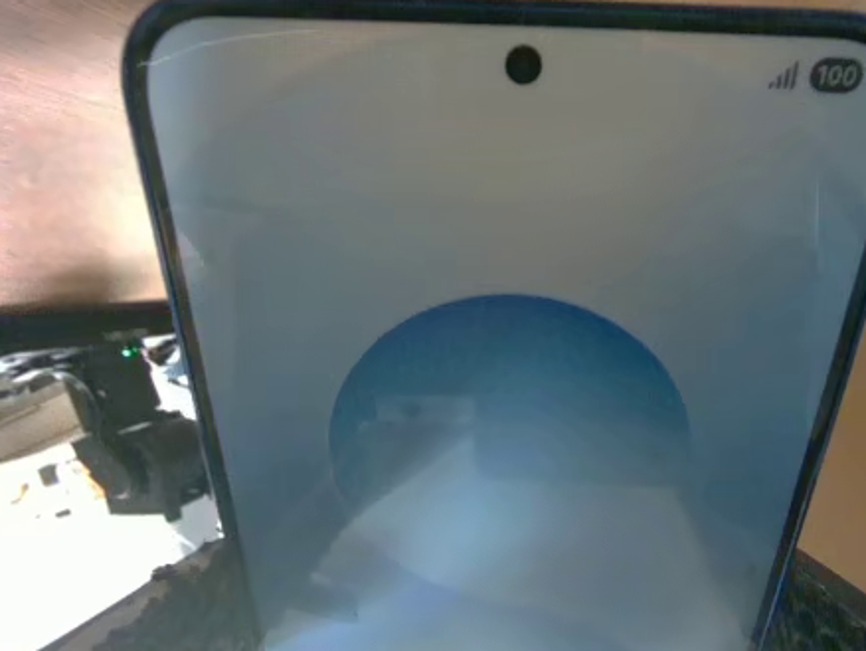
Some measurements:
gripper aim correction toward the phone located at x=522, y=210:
Right by 0 inches, up by 2 inches
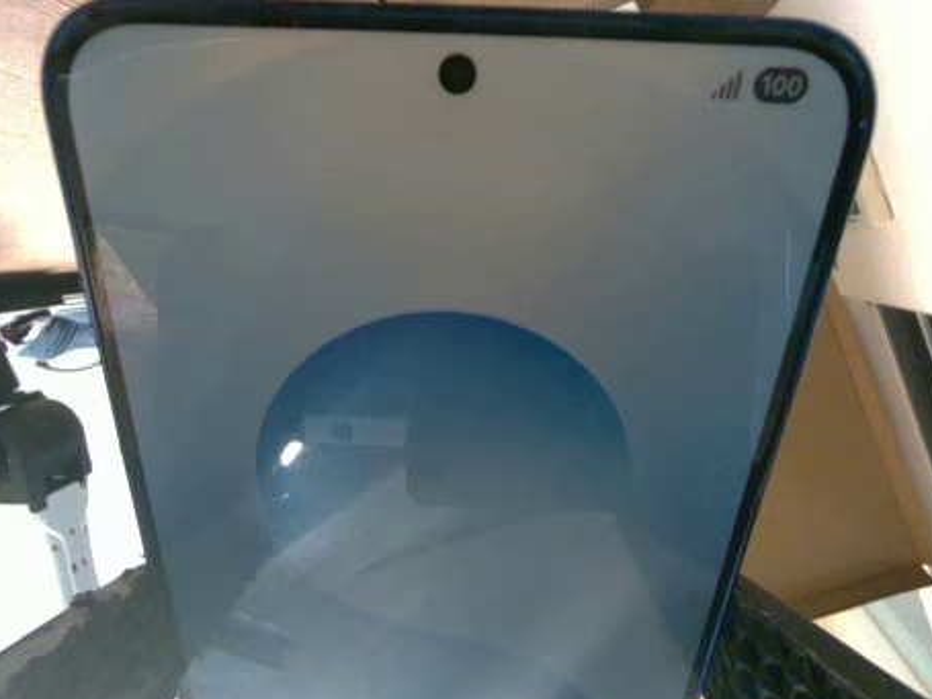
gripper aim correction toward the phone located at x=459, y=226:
Right by 0 inches, up by 2 inches
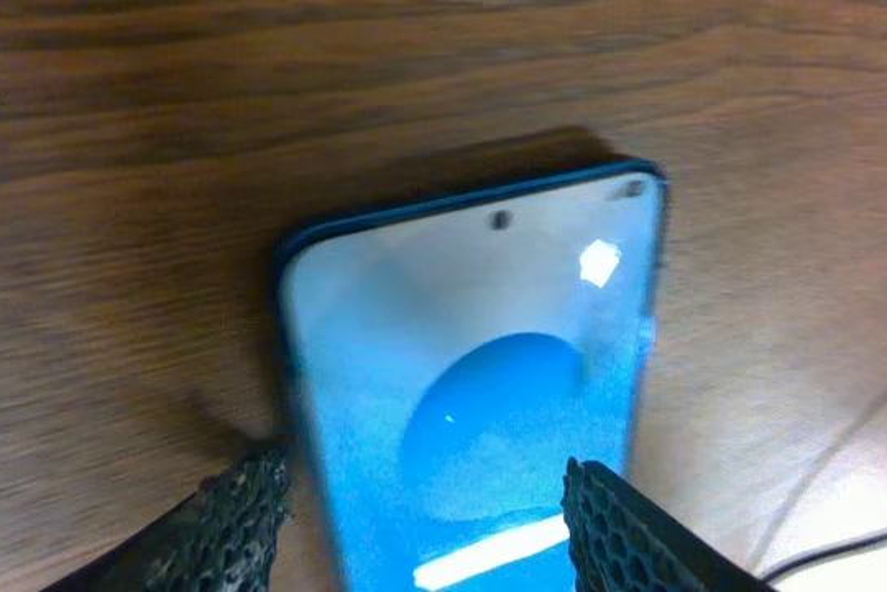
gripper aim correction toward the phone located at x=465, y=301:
Right by 0 inches, up by 1 inch
